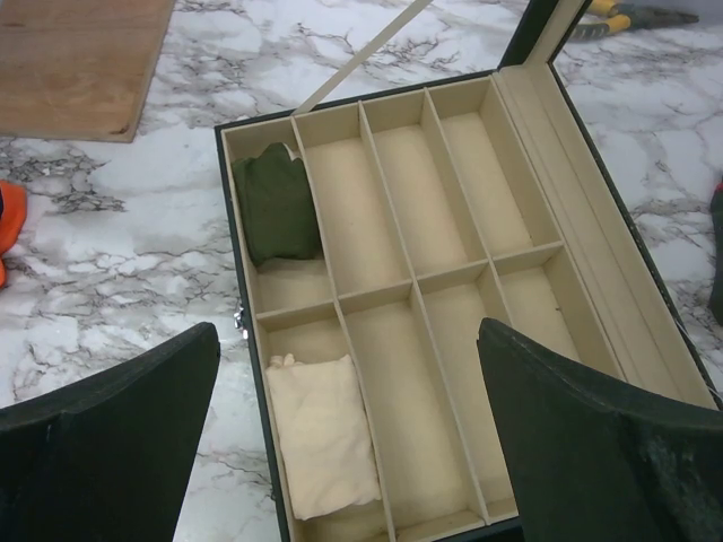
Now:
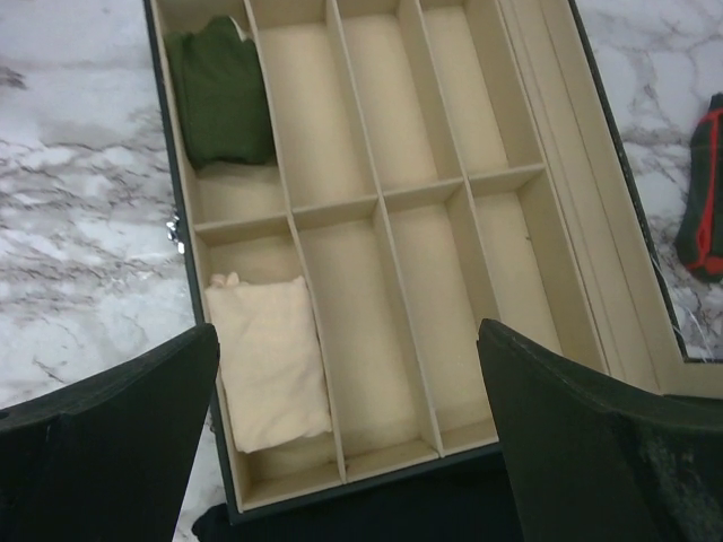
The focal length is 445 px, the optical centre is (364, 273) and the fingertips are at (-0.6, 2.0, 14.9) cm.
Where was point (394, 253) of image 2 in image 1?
[429, 330]
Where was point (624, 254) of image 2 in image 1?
[650, 321]
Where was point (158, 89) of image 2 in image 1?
[226, 204]
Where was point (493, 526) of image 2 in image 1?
out of view
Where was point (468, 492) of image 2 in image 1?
out of view
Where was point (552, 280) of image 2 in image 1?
[586, 347]
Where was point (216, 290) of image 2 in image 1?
[275, 370]
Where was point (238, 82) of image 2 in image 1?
[290, 194]
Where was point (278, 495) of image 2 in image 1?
out of view
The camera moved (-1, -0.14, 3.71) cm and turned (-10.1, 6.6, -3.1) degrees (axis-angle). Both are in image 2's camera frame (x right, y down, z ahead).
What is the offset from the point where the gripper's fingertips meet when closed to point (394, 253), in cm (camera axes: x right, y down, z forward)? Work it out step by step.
Same point in image 1: (429, 330)
Lens distortion: small
With the camera's turn undone = (429, 330) rotated by (10.1, -6.6, 3.1) degrees = (376, 253)
Disparity in x = 376 − 394 = -18 px
Pixels from centre = 376 − 364 = 12 px
Depth = (focal length × move right − pixels from centre × move ahead) ÷ disparity = (445 × (-1) − 12 × 3.71) ÷ (-18) = (-445 − 44.52) ÷ (-18) = -489.52 ÷ (-18) = 27.2 cm
Right of the camera = (x − centre x) × depth ÷ focal length = (394 − 364) × 27.2 ÷ 445 = 1.8 cm
Down from the camera = (y − centre y) × depth ÷ focal length = (253 − 273) × 27.2 ÷ 445 = -1.2 cm
Offset = (right, down, depth) − fingertips = (1.8, -1.2, 27.2) − (-0.6, 2.0, 14.9) = (2.4, -3.2, 12.3) cm
Between the fingers? no
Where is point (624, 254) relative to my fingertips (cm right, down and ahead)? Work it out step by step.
Same point in image 1: (650, 321)
Lens distortion: small
With the camera's turn undone = (650, 321) rotated by (10.1, -6.6, 3.1) degrees = (580, 255)
Disparity in x = 580 − 624 = -44 px
Pixels from centre = 580 − 364 = 216 px
Depth = (focal length × move right − pixels from centre × move ahead) ÷ disparity = (445 × (-1) − 216 × 3.71) ÷ (-44) = (-445 − 801.36) ÷ (-44) = -1246.36 ÷ (-44) = 28.3 cm
Right of the camera ≈ 16.7 cm
Down from the camera ≈ -1.2 cm
Offset = (right, down, depth) − fingertips = (16.7, -1.2, 28.3) − (-0.6, 2.0, 14.9) = (17.3, -3.2, 13.4) cm
Between the fingers? no
